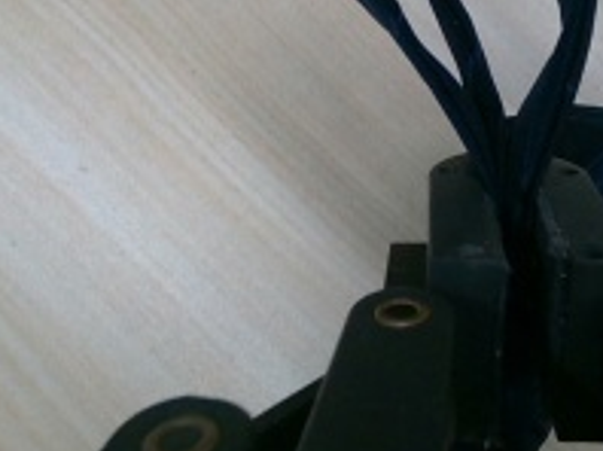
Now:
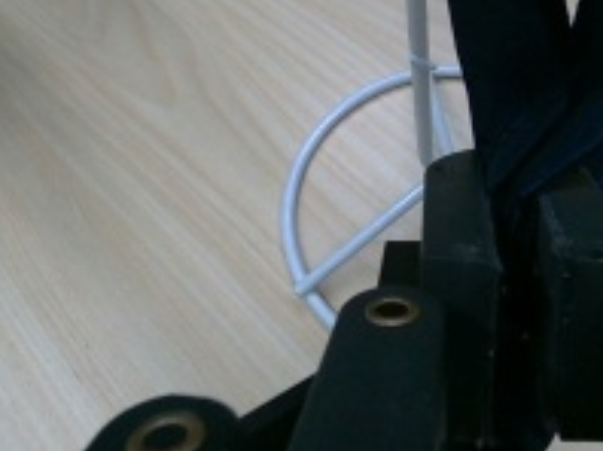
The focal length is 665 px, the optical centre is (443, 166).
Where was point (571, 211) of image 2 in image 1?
on the gripper
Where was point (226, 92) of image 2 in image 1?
out of view
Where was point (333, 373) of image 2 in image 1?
on the gripper
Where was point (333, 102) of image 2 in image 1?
out of view
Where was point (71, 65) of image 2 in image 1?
out of view
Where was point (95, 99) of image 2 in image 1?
out of view
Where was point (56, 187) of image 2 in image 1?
out of view
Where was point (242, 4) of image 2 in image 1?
out of view
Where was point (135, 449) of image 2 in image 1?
on the gripper
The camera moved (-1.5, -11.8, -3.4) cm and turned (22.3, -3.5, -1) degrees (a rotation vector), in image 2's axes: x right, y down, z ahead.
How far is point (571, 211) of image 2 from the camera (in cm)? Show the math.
Same point in image 1: it moves with the camera, so can't triangulate
Depth by eye: about 8.8 cm
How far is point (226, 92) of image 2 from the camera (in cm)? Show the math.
Same point in image 1: out of view, so can't triangulate
Depth by eye: about 30.1 cm
